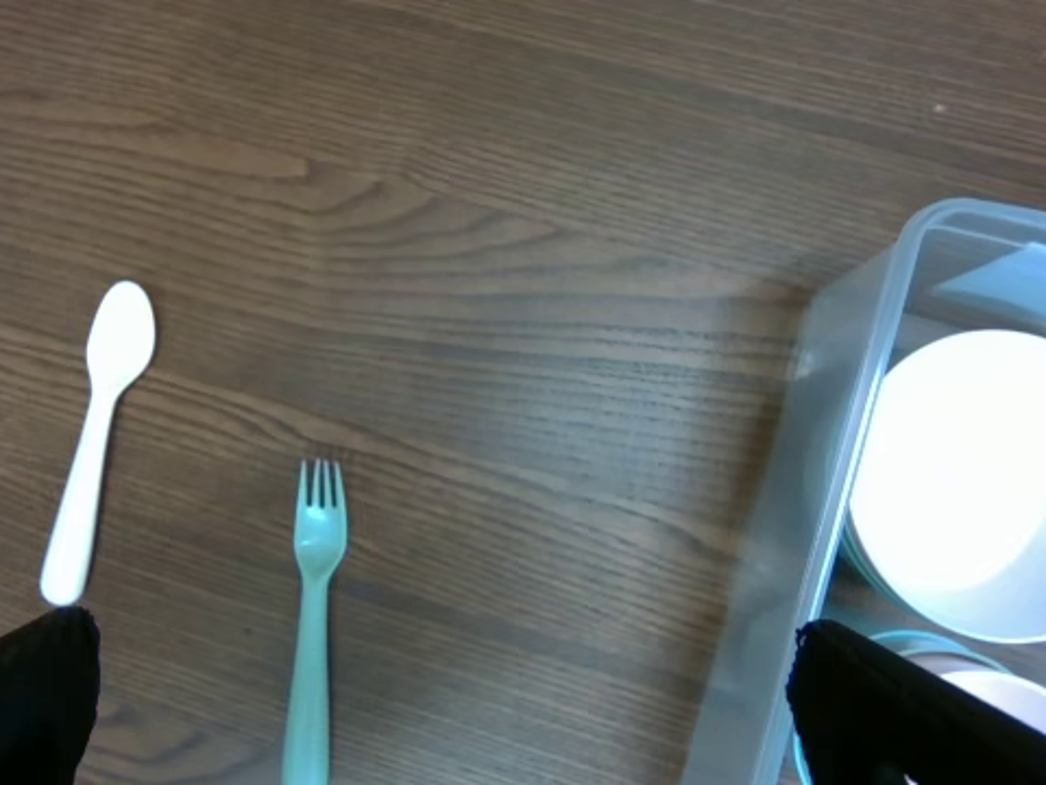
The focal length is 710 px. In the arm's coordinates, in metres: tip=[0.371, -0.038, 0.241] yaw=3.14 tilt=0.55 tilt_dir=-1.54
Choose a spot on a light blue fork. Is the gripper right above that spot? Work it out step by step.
Light blue fork: at (321, 511)
Spot straight below the gripper: (458, 514)
Gap right in the image ≈ -0.065 m
Gap up in the image ≈ 0.001 m
Image right, in the arm's axes = (cos(yaw), sin(yaw)) = (cos(3.14), sin(3.14)) = (-1.000, 0.002)
Image up, in the arm's axes = (-sin(yaw), cos(yaw)) = (-0.002, -1.000)
Move = gap right × image right + gap up × image up = -0.065 × (-1.000, 0.002) + 0.001 × (-0.002, -1.000) = (0.065, -0.001) m
Goal = tip + move = (0.371, -0.038) + (0.065, -0.001) = (0.436, -0.039) m
Distance to move = √(0.065² + (-0.001)²) = 0.065 m
Lined up (within 0.02 m)? 0.065 ≥ 0.02, so no
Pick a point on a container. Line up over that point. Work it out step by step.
Container: at (994, 264)
Spot straight below the gripper: (458, 514)
Gap right in the image ≈ 0.210 m
Gap up in the image ≈ 0.103 m
Image right, in the arm's axes = (cos(yaw), sin(yaw)) = (cos(3.14), sin(3.14)) = (-1.000, 0.002)
Image up, in the arm's axes = (-sin(yaw), cos(yaw)) = (-0.002, -1.000)
Move = gap right × image right + gap up × image up = 0.210 × (-1.000, 0.002) + 0.103 × (-0.002, -1.000) = (-0.210, -0.103) m
Goal = tip + move = (0.371, -0.038) + (-0.210, -0.103) = (0.161, -0.141) m
Distance to move = √((-0.210)² + (-0.103)²) = 0.234 m
Lined up to begin with (within 0.02 m)? 0.234 ≥ 0.02, so no
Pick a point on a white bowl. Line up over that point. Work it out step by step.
White bowl: at (999, 498)
Spot straight below the gripper: (458, 514)
Gap right in the image ≈ 0.238 m
Gap up in the image ≈ 0.011 m
Image right, in the arm's axes = (cos(yaw), sin(yaw)) = (cos(3.14), sin(3.14)) = (-1.000, 0.002)
Image up, in the arm's axes = (-sin(yaw), cos(yaw)) = (-0.002, -1.000)
Move = gap right × image right + gap up × image up = 0.238 × (-1.000, 0.002) + 0.011 × (-0.002, -1.000) = (-0.238, -0.011) m
Goal = tip + move = (0.371, -0.038) + (-0.238, -0.011) = (0.133, -0.049) m
Distance to move = √((-0.238)² + (-0.011)²) = 0.238 m
Lined up to begin with (within 0.02 m)? 0.238 ≥ 0.02, so no
